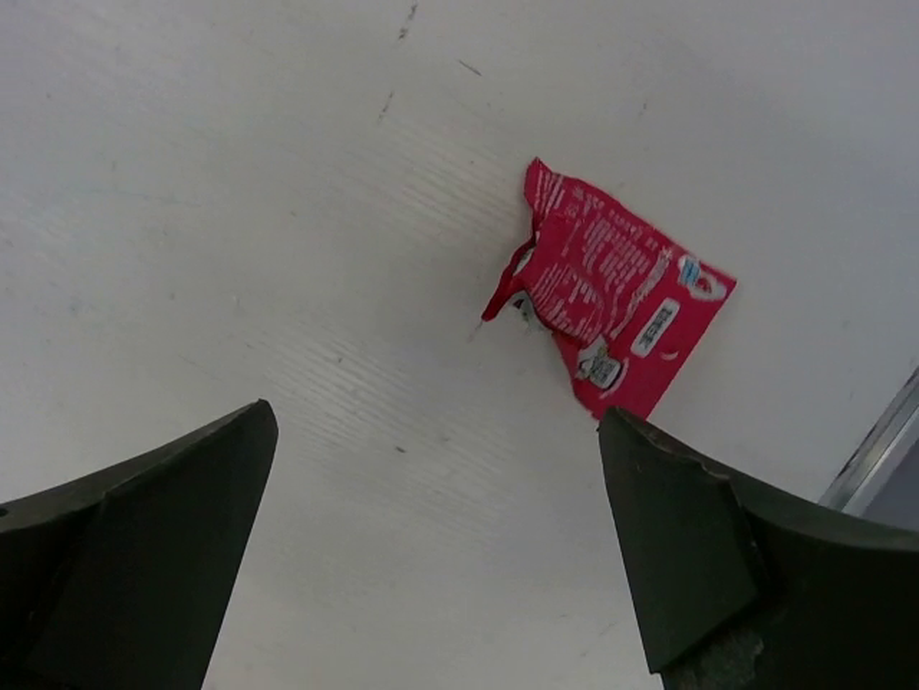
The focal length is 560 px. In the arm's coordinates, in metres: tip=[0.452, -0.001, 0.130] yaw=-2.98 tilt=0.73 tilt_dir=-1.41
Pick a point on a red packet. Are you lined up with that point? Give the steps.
Red packet: at (615, 295)
Where the gripper would land, going straight down: (447, 351)
Gap right in the image ≈ 0.071 m
Gap up in the image ≈ 0.027 m
Image right, in the arm's axes = (cos(yaw), sin(yaw)) = (cos(-2.98), sin(-2.98)) = (-0.987, -0.161)
Image up, in the arm's axes = (-sin(yaw), cos(yaw)) = (0.161, -0.987)
Move = gap right · image right + gap up · image up = 0.071 · (-0.987, -0.161) + 0.027 · (0.161, -0.987) = (-0.066, -0.038) m
New position = tip + move = (0.452, -0.001) + (-0.066, -0.038) = (0.386, -0.039) m
Distance to move = √((-0.066)² + (-0.038)²) = 0.076 m
Lined up (within 0.02 m)? 0.076 ≥ 0.02, so no
